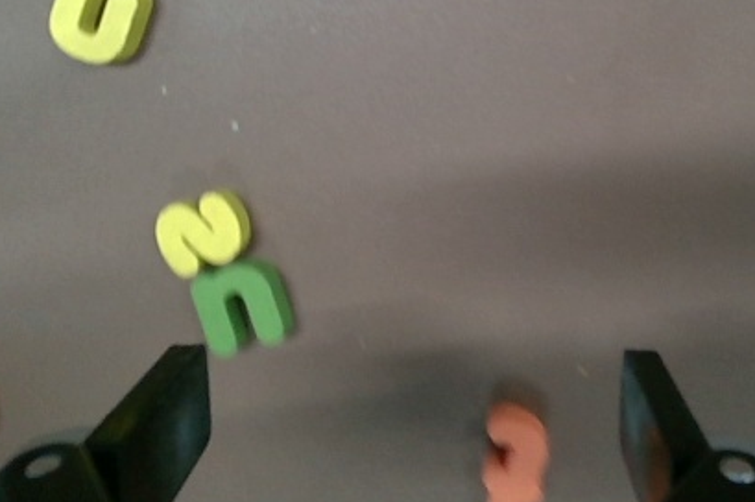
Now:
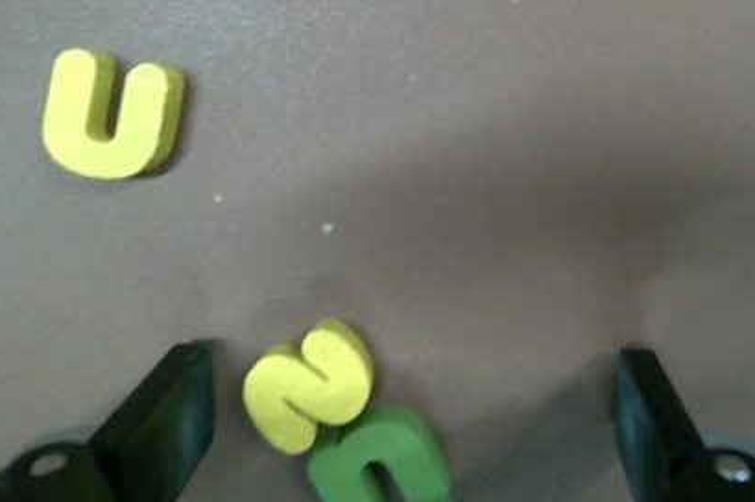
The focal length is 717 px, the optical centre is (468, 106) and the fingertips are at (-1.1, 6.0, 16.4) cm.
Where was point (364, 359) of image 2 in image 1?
[241, 222]
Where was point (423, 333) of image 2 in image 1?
[290, 214]
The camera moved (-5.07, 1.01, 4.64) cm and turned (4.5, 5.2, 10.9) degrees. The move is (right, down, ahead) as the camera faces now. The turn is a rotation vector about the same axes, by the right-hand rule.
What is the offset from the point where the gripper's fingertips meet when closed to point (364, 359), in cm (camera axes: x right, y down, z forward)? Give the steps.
In image 1: (241, 222)
Lens distortion: small
With the camera's turn undone = (241, 222) rotated by (-4.5, -5.2, -10.9) degrees = (196, 335)
Shift in x = 196 − 364 = -168 px
Pixels from centre = 196 − 468 = -272 px
Depth = (focal length × move right − pixels from centre × move ahead) ÷ shift = (717 × (-5.07) − (-272) × 4.64) ÷ (-168) = (-3635.19 − (-1262.08)) ÷ (-168) = -2373.11 ÷ (-168) = 14.1 cm
Right of the camera = (x − centre x) × depth ÷ focal length = (364 − 468) × 14.1 ÷ 717 = -2.0 cm
Down from the camera = (y − centre y) × depth ÷ focal length = (359 − 106) × 14.1 ÷ 717 = 5.0 cm
Offset = (right, down, depth) − fingertips = (-2.0, 5.0, 14.1) − (-1.1, 6.0, 16.4) = (-0.9, -1.0, -2.3) cm
Between the fingers? maybe
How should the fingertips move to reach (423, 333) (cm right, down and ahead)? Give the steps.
In image 1: (290, 214)
Lens distortion: small
With the camera's turn undone = (290, 214) rotated by (-4.5, -5.2, -10.9) degrees = (246, 315)
Shift in x = 246 − 423 = -177 px
Pixels from centre = 246 − 468 = -222 px
Depth = (focal length × move right − pixels from centre × move ahead) ÷ shift = (717 × (-5.07) − (-222) × 4.64) ÷ (-177) = (-3635.19 − (-1030.08)) ÷ (-177) = -2605.11 ÷ (-177) = 14.7 cm
Right of the camera = (x − centre x) × depth ÷ focal length = (423 − 468) × 14.7 ÷ 717 = -0.9 cm
Down from the camera = (y − centre y) × depth ÷ focal length = (333 − 106) × 14.7 ÷ 717 = 4.7 cm
Offset = (right, down, depth) − fingertips = (-0.9, 4.7, 14.7) − (-1.1, 6.0, 16.4) = (0.2, -1.3, -1.7) cm
Between the fingers? maybe
